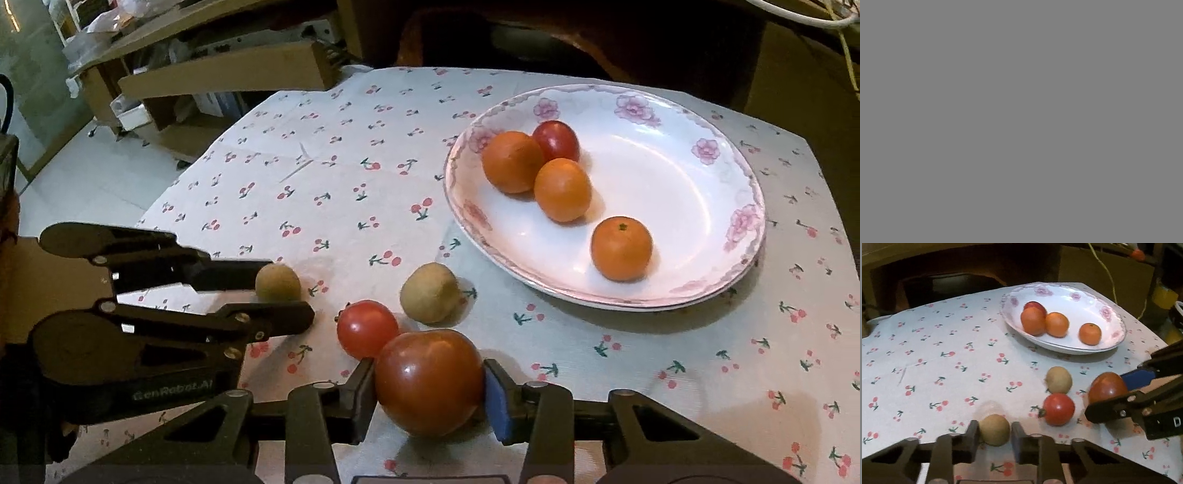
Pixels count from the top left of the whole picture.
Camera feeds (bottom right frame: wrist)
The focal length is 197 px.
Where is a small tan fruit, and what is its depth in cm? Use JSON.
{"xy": [994, 429], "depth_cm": 14.5}
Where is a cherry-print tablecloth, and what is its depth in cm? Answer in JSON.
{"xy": [901, 366], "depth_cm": 22.2}
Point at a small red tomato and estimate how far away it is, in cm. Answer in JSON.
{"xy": [1059, 409], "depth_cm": 15.5}
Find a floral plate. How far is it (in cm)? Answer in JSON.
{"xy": [1109, 321], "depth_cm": 25.1}
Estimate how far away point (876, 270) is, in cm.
26.5
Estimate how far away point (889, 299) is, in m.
0.324
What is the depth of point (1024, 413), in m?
0.178
